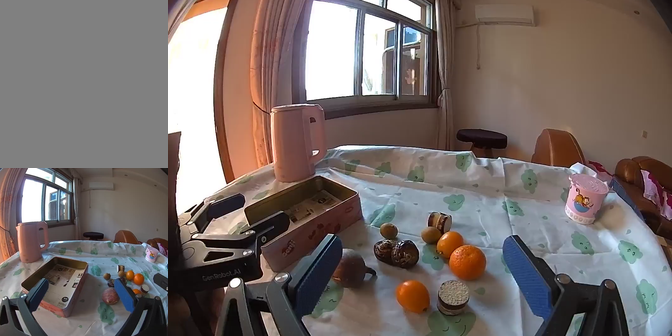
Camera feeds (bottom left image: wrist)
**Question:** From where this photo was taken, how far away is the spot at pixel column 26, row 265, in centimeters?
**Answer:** I'd estimate 31.7 cm.

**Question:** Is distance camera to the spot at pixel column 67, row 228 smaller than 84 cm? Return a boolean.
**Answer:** False

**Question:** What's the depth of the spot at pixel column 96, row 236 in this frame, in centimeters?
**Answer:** Around 207.9 cm.

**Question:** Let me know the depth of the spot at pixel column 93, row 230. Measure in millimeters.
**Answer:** 2545 mm.

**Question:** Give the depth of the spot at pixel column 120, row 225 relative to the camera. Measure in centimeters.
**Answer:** It's 223.8 cm away.

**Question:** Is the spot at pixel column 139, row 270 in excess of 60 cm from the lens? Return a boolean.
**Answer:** False

